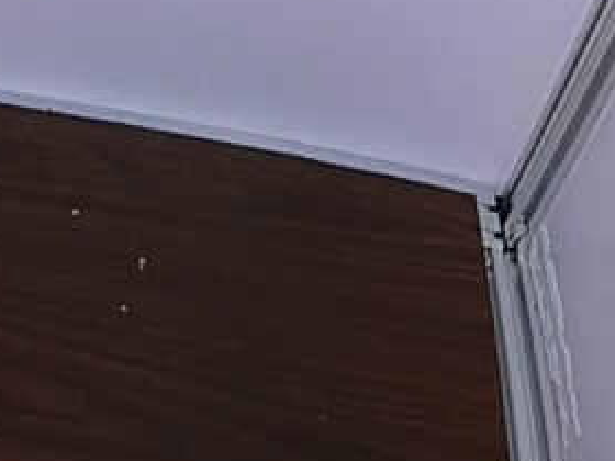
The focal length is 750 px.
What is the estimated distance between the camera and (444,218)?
51.7 cm

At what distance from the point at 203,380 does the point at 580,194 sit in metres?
0.287

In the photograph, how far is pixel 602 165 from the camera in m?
0.471

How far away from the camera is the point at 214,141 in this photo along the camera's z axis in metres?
0.524

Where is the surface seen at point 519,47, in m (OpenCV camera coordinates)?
(0.147, -0.129, 0.497)

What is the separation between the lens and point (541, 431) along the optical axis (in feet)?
1.349

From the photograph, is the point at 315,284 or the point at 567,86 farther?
the point at 567,86

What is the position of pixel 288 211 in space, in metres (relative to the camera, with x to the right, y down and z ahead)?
(-0.012, -0.012, 0.487)

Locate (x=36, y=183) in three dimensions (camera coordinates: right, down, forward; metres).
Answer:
(-0.174, -0.032, 0.459)

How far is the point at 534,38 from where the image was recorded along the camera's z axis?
0.490 meters

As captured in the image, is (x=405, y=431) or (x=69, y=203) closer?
(x=405, y=431)

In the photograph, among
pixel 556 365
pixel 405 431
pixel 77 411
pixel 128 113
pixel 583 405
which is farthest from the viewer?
pixel 128 113

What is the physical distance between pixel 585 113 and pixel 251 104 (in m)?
0.241

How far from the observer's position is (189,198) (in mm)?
478

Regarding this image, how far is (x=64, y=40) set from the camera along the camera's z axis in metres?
0.514

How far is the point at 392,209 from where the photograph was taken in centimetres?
51.2

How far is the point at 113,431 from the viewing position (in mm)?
345

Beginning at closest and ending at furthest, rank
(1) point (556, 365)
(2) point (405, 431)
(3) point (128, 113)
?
(2) point (405, 431) → (1) point (556, 365) → (3) point (128, 113)

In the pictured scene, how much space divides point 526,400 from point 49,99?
40.2cm

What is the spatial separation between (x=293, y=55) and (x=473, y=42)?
0.411 ft

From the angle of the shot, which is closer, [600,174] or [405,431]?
[405,431]

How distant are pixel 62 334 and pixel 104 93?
0.749 ft

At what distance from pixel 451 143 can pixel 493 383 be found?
0.205 metres
